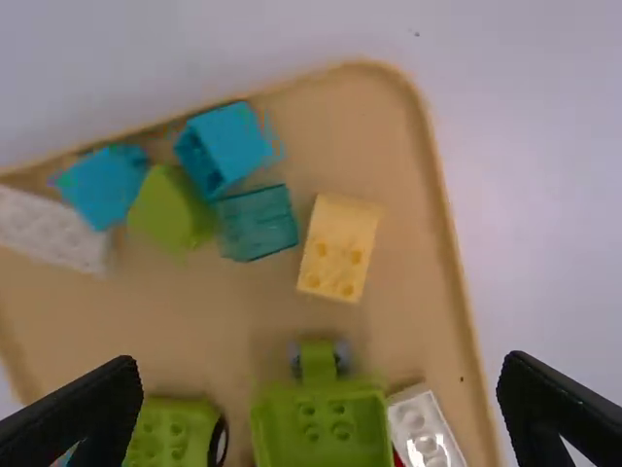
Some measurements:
From the viewpoint of this shot, is the surface at (501, 106) under 0.08 metres away?
a. No b. Yes
a.
Does the surface at (40, 376) appear closer to the camera than the surface at (233, 174) in this picture?
a. No b. Yes
a.
How far would I have to move to get from the surface at (52, 60) to the surface at (40, 376) in a straight line?
a. 0.188 metres b. 0.093 metres
a.
distance from camera to the surface at (584, 113)?
a. 0.184 metres b. 0.336 metres c. 0.055 metres d. 0.100 metres
a.
Depth estimate for the surface at (52, 60), please.
a. 0.385 metres b. 0.743 metres c. 0.199 metres
c.
